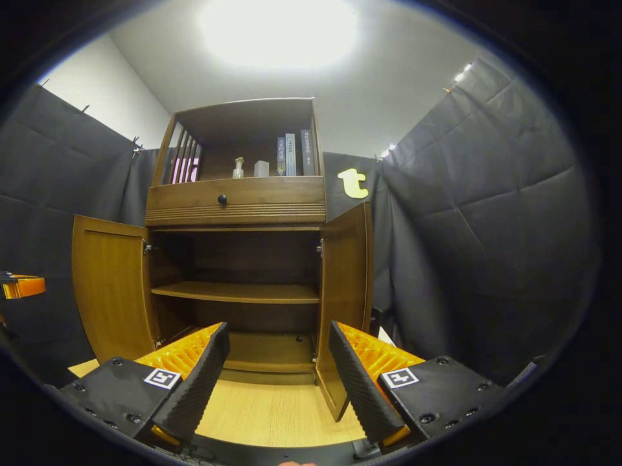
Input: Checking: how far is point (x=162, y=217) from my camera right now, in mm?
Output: ~489 mm.
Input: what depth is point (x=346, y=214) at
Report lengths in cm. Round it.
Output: ~35 cm.
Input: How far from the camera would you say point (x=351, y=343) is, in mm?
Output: ~116 mm.
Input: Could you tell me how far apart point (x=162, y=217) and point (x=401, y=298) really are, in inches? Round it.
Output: ~49 in.
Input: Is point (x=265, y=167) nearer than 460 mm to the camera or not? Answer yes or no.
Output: No.
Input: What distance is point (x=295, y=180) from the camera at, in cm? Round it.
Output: ~56 cm.
